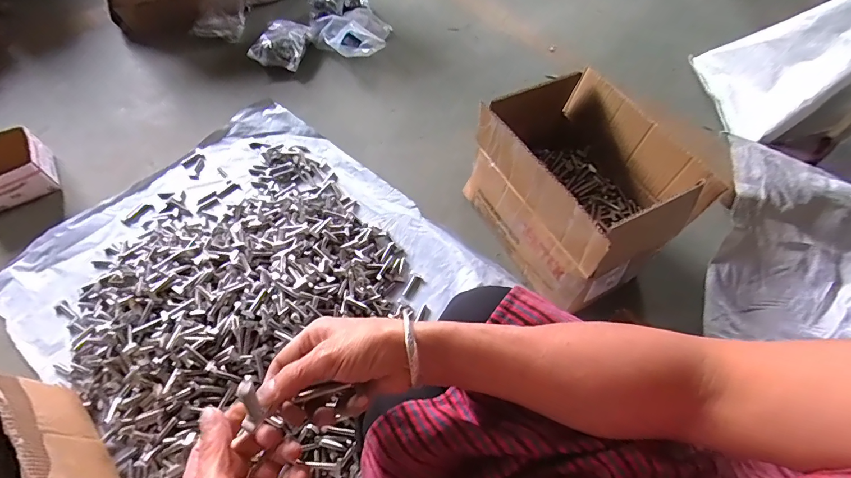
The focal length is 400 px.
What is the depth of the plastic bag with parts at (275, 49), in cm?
114.4
